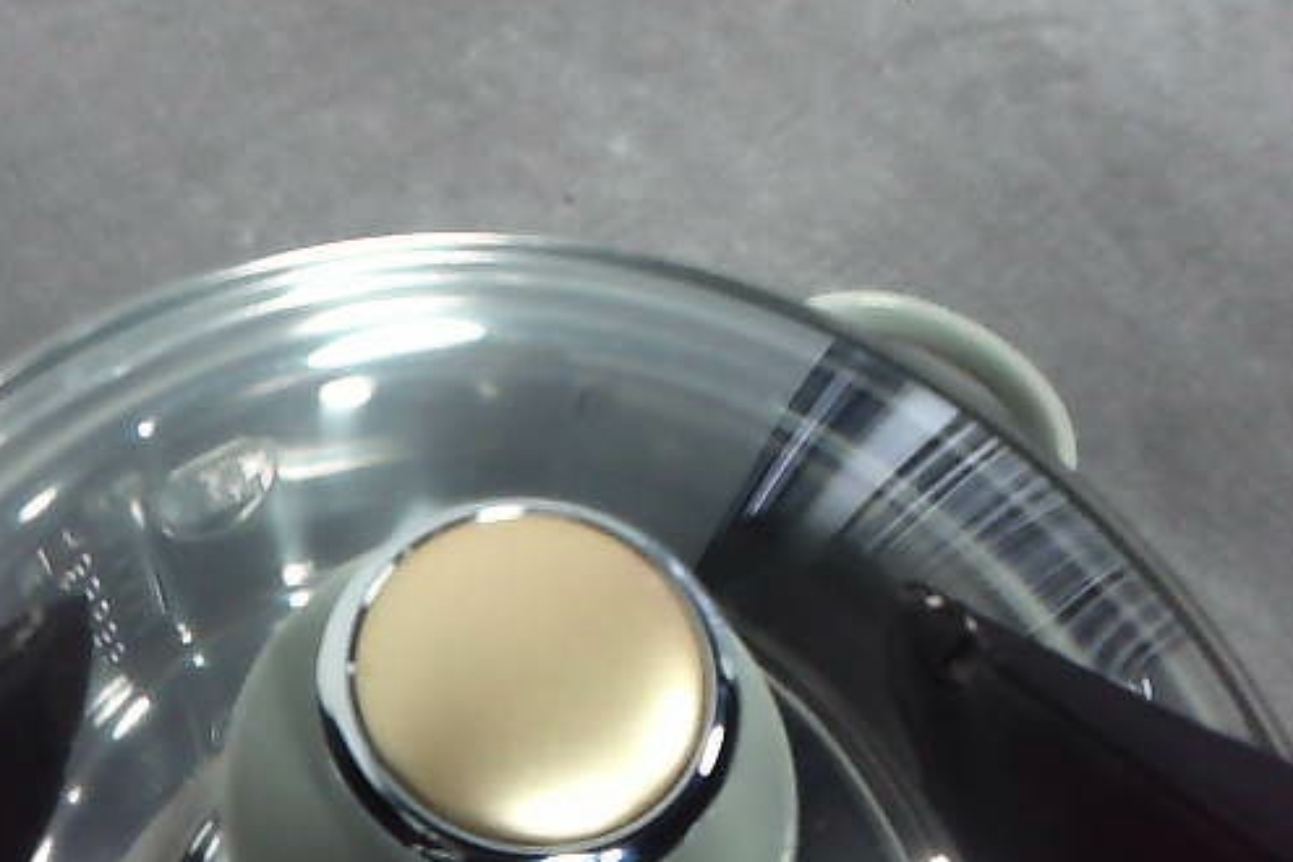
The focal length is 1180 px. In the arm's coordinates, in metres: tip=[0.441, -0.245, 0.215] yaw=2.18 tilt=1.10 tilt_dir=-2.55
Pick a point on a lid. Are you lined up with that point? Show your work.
Lid: pixel (199, 463)
Where the gripper would land if lowered straight down: (492, 645)
Error right in the picture ~ -0.056 m
Error up in the picture ~ 0.077 m
Picture right, in the arm's axes = (cos(yaw), sin(yaw)) = (cos(2.18), sin(2.18)) = (-0.572, 0.820)
Picture up, in the arm's axes = (-sin(yaw), cos(yaw)) = (-0.820, -0.572)
Move = error right * picture right + error up * picture up = -0.056 * (-0.572, 0.820) + 0.077 * (-0.820, -0.572) = (-0.031, -0.090) m
Goal = tip + move = (0.441, -0.245) + (-0.031, -0.090) = (0.410, -0.335) m
Length of the move = sqrt((-0.031)**2 + (-0.090)**2) = 0.095 m
Lined up (within 0.02 m)? 0.095 >= 0.02, so no
